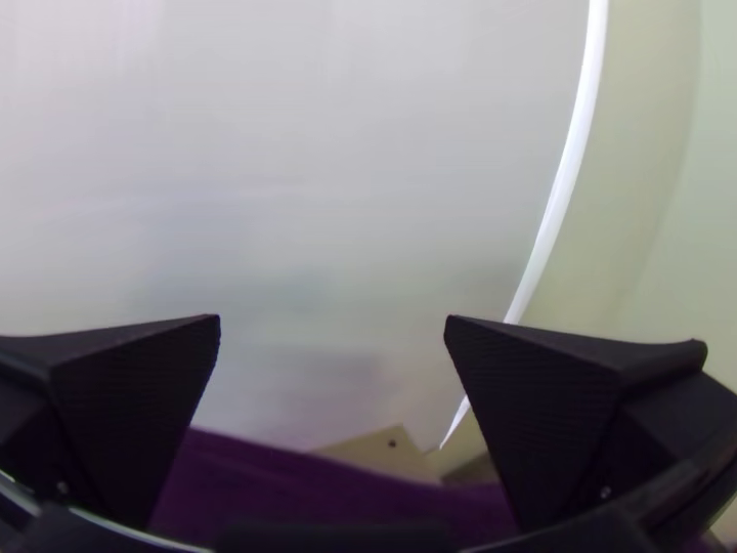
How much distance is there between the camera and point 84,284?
0.20 m

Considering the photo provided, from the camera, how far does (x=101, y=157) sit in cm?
16.9

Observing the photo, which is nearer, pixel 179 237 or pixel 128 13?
pixel 128 13

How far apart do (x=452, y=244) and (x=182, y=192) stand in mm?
270

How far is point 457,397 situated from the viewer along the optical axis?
59.5 cm

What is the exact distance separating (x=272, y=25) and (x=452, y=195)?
0.741 ft

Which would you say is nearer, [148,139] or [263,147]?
[148,139]

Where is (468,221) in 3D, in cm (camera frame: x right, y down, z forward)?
(10.7, -5.6, 36.2)

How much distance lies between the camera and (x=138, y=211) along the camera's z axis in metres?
0.20

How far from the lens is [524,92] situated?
1.000ft

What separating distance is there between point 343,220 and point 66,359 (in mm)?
257

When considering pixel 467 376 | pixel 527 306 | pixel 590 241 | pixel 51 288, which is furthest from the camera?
pixel 527 306

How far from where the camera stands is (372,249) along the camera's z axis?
1.046ft

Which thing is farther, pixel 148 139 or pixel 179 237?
pixel 179 237

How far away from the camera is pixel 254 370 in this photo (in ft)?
1.08

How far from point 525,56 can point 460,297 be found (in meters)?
0.29

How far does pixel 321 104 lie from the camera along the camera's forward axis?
0.738ft

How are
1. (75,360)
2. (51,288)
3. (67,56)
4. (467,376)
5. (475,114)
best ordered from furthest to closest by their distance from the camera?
(475,114)
(51,288)
(67,56)
(467,376)
(75,360)

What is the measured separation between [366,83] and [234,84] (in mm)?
97

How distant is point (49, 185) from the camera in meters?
0.16

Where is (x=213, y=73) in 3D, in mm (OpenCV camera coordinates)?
(-96, -126, 178)

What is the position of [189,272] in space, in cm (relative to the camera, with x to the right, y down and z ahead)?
(-13.6, 0.0, 24.5)

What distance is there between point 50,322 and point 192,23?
257 millimetres
